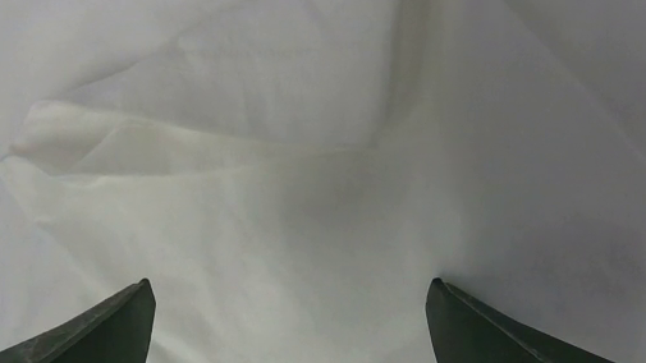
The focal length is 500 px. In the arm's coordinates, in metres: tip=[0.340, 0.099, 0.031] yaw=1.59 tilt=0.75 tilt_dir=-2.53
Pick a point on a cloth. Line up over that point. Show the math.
Cloth: pixel (289, 122)
Spot straight below the gripper: (321, 272)
Offset right in the picture: about -0.011 m
Offset up in the picture: about 0.049 m
Picture right, in the arm's axes = (cos(yaw), sin(yaw)) = (cos(1.59), sin(1.59)) = (-0.019, 1.000)
Picture up, in the arm's axes = (-sin(yaw), cos(yaw)) = (-1.000, -0.019)
Move = offset right * picture right + offset up * picture up = -0.011 * (-0.019, 1.000) + 0.049 * (-1.000, -0.019) = (-0.049, -0.012) m
Target = tip + move = (0.340, 0.099) + (-0.049, -0.012) = (0.291, 0.087) m
Length of the move = sqrt((-0.049)^2 + (-0.012)^2) = 0.050 m
Lined up already (within 0.02 m)? 0.050 >= 0.02, so no
